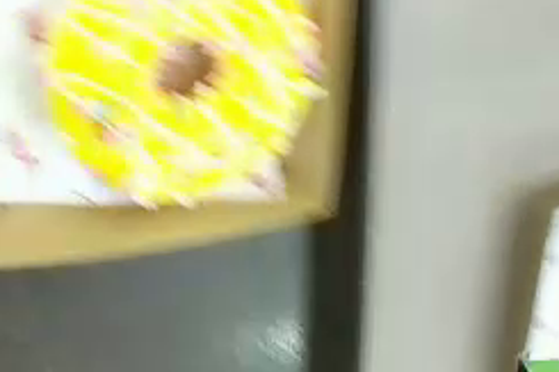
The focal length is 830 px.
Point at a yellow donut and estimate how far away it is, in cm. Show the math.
Pixel: (181, 49)
Edge pixels: (62, 131), (303, 7)
Span in the image = √((303 − 62)² + (131 − 7)²) = 271 px
Real span ≈ 9.3 cm
Depth = focal length × real span ÷ span in the image = 830 × 9.3 ÷ 271 = 28.5 cm
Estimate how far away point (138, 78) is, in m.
0.27
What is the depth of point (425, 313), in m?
0.40
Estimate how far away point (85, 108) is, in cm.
26.4
